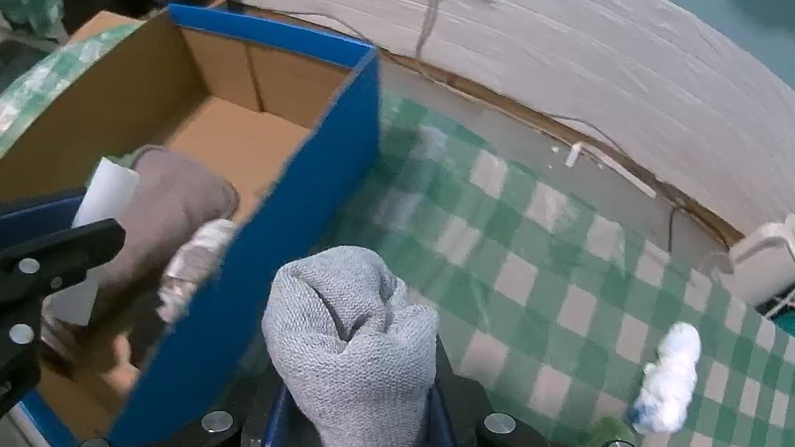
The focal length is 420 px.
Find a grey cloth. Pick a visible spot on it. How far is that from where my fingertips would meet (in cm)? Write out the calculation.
Where the fingertips would meet: at (361, 355), depth ≈ 12.9 cm
Grey cloth: at (350, 350), depth ≈ 8.2 cm
Forward = object depth − fingertip depth = 8.2 − 12.9 = -4.7 cm
Right of the fingertips ≈ -0.3 cm
Down from the fingertips ≈ -1.4 cm
Distance = √(forward² + right² + down²) = √((-4.7)² + (-0.3)² + (-1.4)²) = 4.9 cm
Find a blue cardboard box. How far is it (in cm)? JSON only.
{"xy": [272, 103], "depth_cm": 36.8}
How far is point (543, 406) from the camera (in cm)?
26.6
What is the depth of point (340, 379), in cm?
8.0
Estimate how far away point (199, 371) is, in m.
0.214
